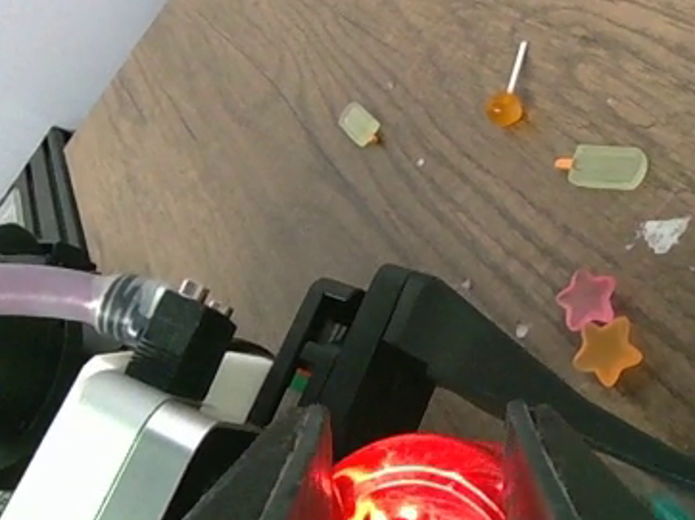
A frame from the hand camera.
<question>Which side edge of the image, right or left, would the orange star at pixel (607, 354) reach first if pushed sideways along the shortest route out?</question>
<answer>right</answer>
<question>Going to the orange star at pixel (607, 354) and then back again, does the gripper move rightward first, in the camera's view?</question>
<answer>yes</answer>
<question>Turn this picture through a half turn: is the pink star at pixel (586, 296) then on the left or right of it?</question>
<answer>left</answer>
